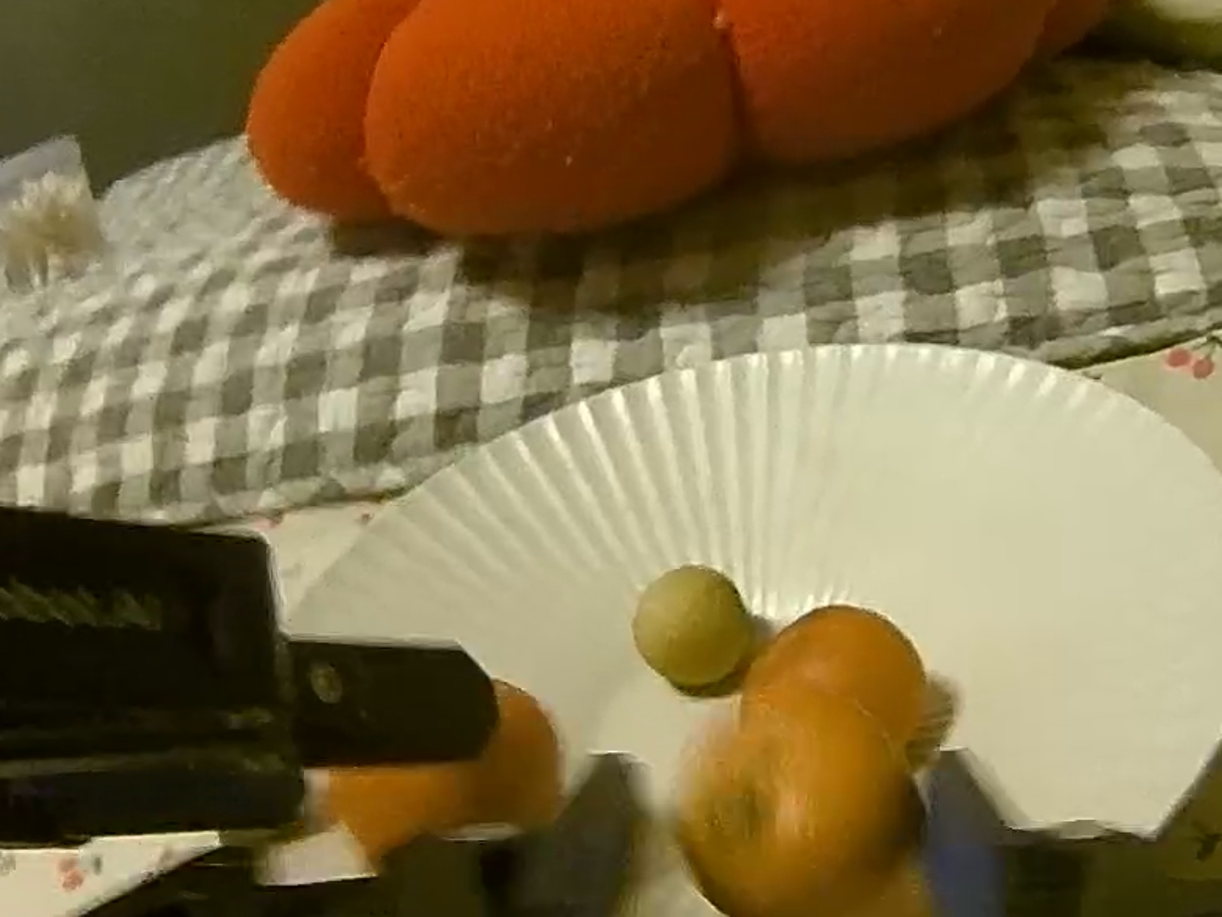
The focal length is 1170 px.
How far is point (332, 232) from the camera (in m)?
0.448
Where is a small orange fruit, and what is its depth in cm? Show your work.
Pixel: (845, 649)
Endpoints: (770, 644), (928, 695)
Span in the image = √((928 − 770)² + (695 − 644)²) = 166 px
Actual span ≈ 3.2 cm
Depth = focal length × actual span / span in the image = 1170 × 3.2 / 166 = 22.6 cm
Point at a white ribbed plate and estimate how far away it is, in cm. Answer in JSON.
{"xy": [1062, 557], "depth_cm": 24.4}
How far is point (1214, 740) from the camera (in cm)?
16.7
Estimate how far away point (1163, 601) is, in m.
0.212
